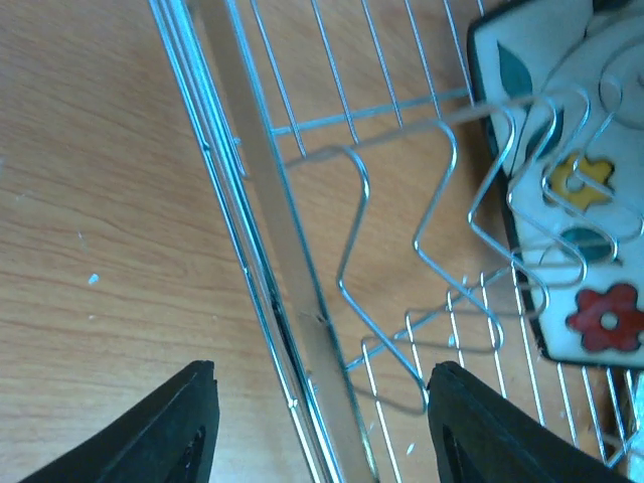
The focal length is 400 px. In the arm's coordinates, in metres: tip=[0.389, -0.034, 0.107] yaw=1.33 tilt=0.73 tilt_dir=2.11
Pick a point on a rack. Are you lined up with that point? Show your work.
Rack: pixel (473, 319)
Where the gripper would land, going straight down: (213, 332)
Offset right in the picture ≈ 0.175 m
Offset up in the picture ≈ -0.008 m, ignoring height (the point only appears above the landing spot because of the viewpoint)
Picture right, in the arm's axes = (cos(yaw), sin(yaw)) = (cos(1.33), sin(1.33)) = (0.238, 0.971)
Picture up, in the arm's axes = (-sin(yaw), cos(yaw)) = (-0.971, 0.238)
Move = offset right × picture right + offset up × picture up = 0.175 × (0.238, 0.971) + (-0.008) × (-0.971, 0.238) = (0.049, 0.168) m
New position = tip + move = (0.389, -0.034) + (0.049, 0.168) = (0.438, 0.134) m
Distance to move = √(0.049² + 0.168²) = 0.175 m
Lined up (within 0.02 m)? 0.175 ≥ 0.02, so no
